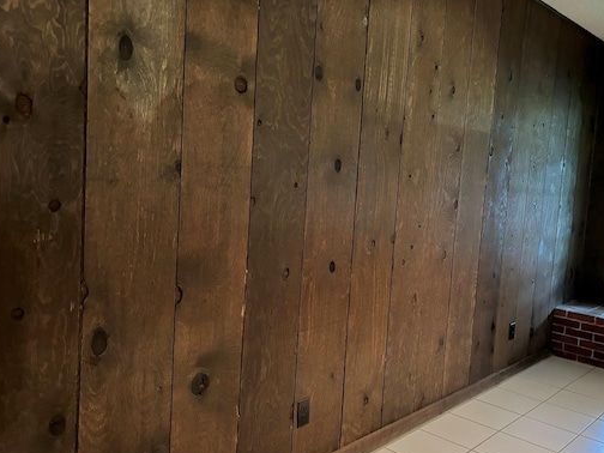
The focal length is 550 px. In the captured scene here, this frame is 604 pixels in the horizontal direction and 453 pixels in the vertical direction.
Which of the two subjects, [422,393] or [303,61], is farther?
[422,393]

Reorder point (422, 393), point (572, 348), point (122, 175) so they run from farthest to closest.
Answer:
1. point (572, 348)
2. point (422, 393)
3. point (122, 175)

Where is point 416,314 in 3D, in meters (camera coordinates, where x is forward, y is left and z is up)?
(2.74, -0.58, -0.45)

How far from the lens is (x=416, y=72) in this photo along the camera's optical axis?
2.51 m

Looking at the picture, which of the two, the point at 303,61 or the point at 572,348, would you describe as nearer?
the point at 303,61

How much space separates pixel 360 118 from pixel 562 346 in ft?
9.47

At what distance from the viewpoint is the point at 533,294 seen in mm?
3797

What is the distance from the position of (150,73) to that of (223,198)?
1.49 feet

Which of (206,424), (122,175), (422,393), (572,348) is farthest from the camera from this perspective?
(572,348)

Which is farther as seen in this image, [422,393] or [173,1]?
[422,393]

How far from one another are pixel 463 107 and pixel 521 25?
2.74 ft

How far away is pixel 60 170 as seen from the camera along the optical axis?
1431mm

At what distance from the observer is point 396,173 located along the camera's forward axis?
2.49m

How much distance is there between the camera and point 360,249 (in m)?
2.37

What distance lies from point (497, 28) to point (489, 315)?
170cm

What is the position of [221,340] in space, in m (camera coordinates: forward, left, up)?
(1.88, 0.28, -0.39)

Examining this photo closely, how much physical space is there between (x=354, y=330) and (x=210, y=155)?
3.55 ft

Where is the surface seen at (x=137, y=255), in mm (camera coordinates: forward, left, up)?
(1619, 480, -85)

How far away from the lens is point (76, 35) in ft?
4.66

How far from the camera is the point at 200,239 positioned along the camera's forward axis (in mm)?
1771

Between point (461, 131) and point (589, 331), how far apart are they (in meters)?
2.13

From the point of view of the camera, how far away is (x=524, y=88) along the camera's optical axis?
10.8 feet

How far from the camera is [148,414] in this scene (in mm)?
1709
